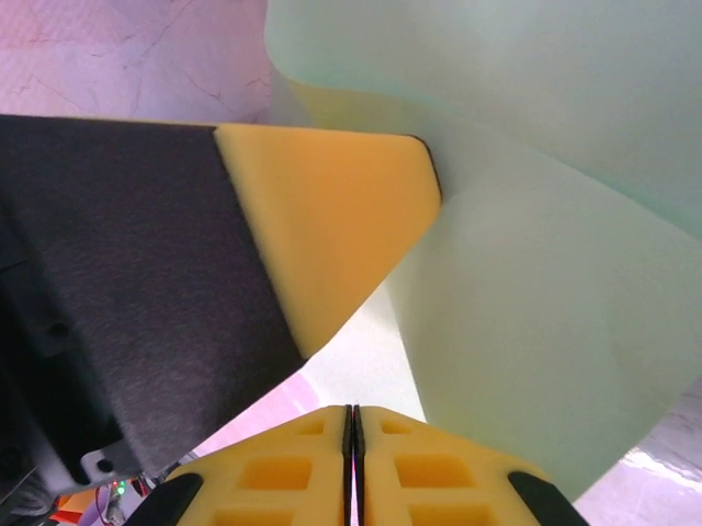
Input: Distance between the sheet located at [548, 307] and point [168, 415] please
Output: about 6.8 centimeters
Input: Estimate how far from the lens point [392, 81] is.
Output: about 8.2 centimeters
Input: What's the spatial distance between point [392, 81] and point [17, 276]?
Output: about 7.1 centimeters
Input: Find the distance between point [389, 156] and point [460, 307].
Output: about 3.9 centimeters
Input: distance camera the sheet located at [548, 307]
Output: about 8.0 centimeters
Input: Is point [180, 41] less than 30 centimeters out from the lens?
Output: yep
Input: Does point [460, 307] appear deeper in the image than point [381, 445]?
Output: yep
